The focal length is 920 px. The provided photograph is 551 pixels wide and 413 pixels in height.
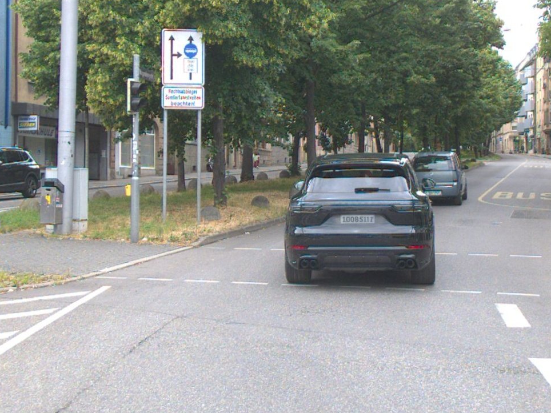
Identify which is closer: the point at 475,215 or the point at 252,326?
the point at 252,326

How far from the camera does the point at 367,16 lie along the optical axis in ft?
92.6

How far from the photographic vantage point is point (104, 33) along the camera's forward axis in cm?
2019

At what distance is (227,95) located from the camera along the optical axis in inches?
842

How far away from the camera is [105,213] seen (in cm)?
2116

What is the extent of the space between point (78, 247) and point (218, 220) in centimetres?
409

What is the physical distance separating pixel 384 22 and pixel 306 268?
18.1m

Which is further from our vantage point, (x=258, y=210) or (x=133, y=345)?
(x=258, y=210)

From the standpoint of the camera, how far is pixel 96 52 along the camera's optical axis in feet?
65.3

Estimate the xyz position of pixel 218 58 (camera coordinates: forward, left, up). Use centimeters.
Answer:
(2134, 134, 328)

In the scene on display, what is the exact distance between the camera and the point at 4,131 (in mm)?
38276

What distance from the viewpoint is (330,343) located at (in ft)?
27.0

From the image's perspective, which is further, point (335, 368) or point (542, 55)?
point (542, 55)

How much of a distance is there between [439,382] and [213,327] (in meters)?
2.82

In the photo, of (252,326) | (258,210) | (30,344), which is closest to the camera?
(30,344)

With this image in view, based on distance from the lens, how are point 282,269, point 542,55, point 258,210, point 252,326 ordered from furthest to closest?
point 542,55, point 258,210, point 282,269, point 252,326

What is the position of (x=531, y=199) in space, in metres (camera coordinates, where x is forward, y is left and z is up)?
(30.49, -8.45, 0.23)

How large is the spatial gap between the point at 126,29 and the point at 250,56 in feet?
8.87

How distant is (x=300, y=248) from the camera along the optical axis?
37.1ft

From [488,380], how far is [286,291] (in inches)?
189

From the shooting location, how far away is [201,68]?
1931 cm

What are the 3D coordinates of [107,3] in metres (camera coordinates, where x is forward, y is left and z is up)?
(19.80, 3.63, 4.19)

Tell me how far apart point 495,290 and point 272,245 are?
627cm
